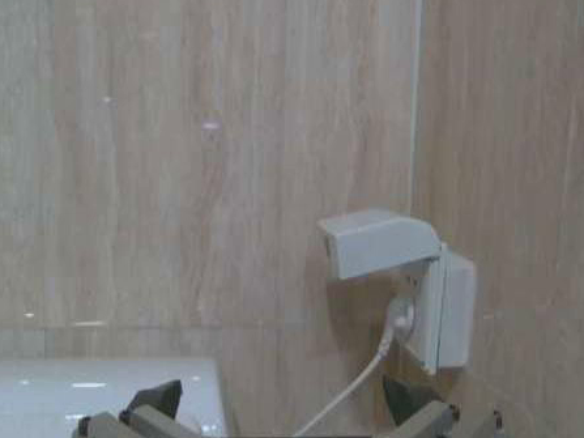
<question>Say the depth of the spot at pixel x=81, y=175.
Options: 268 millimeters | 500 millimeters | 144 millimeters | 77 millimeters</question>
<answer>500 millimeters</answer>
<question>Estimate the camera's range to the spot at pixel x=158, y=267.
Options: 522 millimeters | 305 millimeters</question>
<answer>522 millimeters</answer>
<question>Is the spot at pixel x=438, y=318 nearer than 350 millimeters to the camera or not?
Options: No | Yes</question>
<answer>No</answer>
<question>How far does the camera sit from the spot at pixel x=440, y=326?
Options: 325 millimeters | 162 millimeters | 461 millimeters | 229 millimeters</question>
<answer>461 millimeters</answer>
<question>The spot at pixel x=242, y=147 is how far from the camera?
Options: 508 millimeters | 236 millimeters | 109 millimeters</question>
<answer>508 millimeters</answer>
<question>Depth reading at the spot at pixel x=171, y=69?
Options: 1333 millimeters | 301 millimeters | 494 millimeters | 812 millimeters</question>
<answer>494 millimeters</answer>
